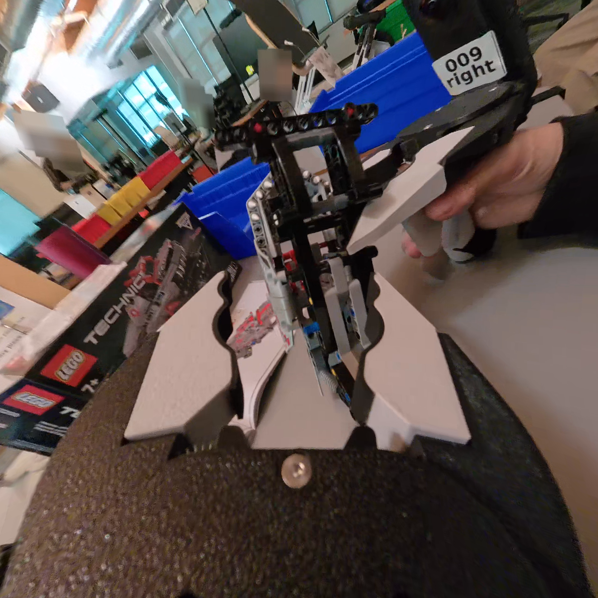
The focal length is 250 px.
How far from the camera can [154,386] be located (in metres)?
0.071

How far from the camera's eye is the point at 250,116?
258.7cm

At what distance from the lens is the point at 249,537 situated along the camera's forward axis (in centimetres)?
4.2

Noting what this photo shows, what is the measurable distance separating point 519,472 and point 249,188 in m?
0.608

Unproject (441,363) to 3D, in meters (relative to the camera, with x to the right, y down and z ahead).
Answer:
(0.045, 0.020, 0.079)

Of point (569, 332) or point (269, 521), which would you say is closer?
point (269, 521)

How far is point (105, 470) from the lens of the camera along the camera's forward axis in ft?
0.175

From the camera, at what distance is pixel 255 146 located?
11.9 cm

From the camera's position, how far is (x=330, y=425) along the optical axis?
0.201 m

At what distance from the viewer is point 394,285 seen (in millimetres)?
259

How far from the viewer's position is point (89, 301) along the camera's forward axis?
253 millimetres

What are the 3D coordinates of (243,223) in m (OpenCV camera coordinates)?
(-0.130, -0.175, 0.582)

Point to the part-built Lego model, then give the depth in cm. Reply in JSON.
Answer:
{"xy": [307, 210], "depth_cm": 12.1}

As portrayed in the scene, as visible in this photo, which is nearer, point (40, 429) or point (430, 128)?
point (430, 128)

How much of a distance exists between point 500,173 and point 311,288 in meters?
0.140

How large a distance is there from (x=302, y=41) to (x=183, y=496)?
1281 millimetres

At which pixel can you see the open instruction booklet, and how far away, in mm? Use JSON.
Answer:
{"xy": [255, 326], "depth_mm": 323}

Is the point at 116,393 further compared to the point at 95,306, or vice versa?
the point at 95,306

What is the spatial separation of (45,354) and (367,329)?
27.8 centimetres
